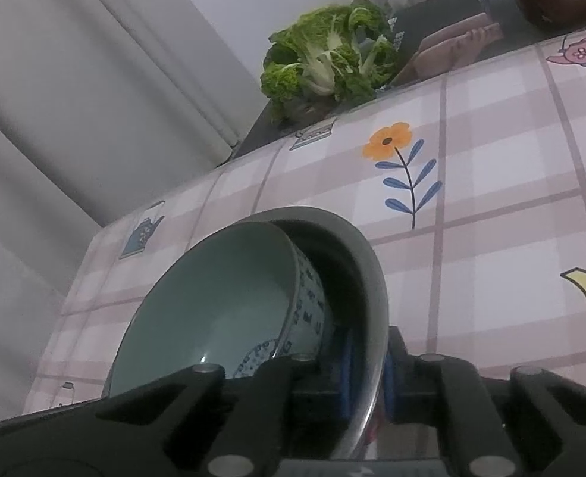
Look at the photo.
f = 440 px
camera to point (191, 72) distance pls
roughly 160 cm

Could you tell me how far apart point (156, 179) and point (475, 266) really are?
roughly 146 cm

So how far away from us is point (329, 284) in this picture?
roughly 16 cm

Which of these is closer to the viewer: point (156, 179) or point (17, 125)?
point (17, 125)

